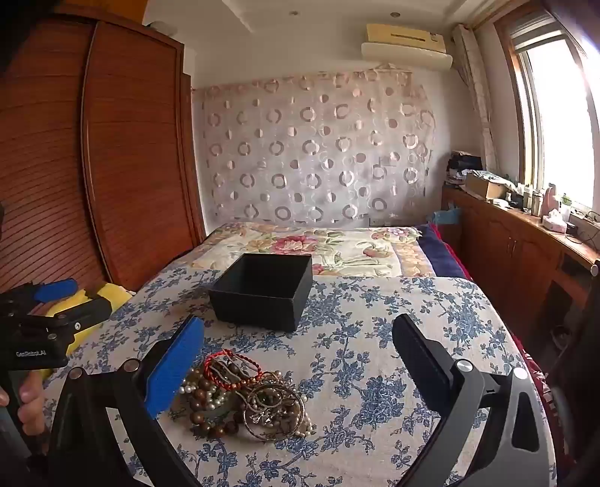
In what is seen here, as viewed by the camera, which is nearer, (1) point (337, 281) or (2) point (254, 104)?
(1) point (337, 281)

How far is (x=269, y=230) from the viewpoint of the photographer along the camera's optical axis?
1546 millimetres

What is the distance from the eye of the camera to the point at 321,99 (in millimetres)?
1757

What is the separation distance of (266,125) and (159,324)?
208.5cm

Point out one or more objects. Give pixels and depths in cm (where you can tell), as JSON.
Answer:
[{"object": "flowered quilt", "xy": [318, 243], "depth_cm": 131.6}, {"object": "wooden wardrobe", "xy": [93, 150]}]

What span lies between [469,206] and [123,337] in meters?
2.057

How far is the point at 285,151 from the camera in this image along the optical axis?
2014 millimetres

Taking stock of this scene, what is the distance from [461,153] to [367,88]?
3.376ft

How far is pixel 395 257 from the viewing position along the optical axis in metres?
1.078

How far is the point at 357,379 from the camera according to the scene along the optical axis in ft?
0.725

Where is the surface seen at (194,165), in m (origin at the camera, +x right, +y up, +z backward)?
(-1.085, 0.904, -2.093)

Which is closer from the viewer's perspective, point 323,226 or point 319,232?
point 319,232

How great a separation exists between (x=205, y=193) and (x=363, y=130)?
5.635ft

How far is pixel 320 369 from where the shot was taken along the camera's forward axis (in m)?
0.240

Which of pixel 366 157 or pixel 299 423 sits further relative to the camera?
pixel 366 157

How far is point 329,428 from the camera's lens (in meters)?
0.170

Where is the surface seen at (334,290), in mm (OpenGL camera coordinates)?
(61, -64, -388)

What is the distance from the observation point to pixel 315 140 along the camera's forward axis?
193.4 cm
